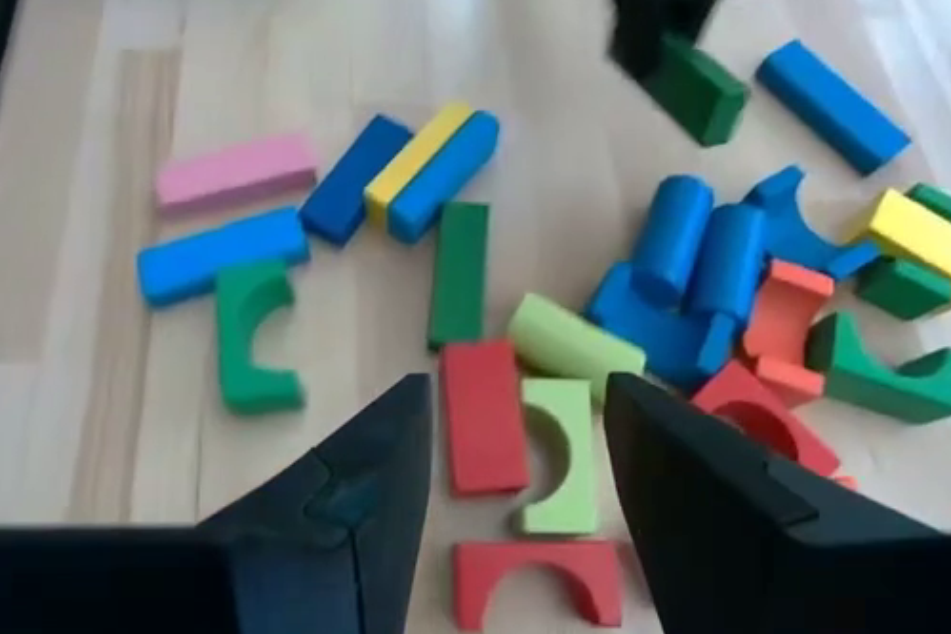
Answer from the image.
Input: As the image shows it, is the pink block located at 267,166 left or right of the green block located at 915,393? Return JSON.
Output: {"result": "left"}
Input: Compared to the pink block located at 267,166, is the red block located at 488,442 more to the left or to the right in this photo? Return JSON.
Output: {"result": "right"}
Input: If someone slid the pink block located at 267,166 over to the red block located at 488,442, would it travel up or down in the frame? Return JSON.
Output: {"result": "down"}
